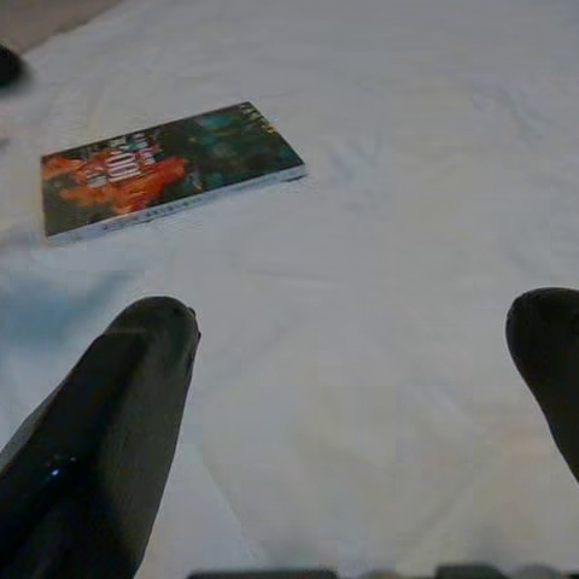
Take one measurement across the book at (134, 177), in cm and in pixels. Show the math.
Physical span: about 19.9 cm
Edges: (43, 202), (282, 138)
Span in the image = sqrt((282 - 43)^2 + (202 - 138)^2) = 247 px
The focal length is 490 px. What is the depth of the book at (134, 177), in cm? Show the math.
Depth = focal length * physical span / span in the image = 490 * 19.9 / 247 = 39.5 cm
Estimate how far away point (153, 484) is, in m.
0.078
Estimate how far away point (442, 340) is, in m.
0.263
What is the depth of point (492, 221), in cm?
33.5
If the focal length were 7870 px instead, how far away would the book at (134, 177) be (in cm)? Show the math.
Depth = focal length * physical span / span in the image = 7870 * 19.9 / 247 = 634.1 cm
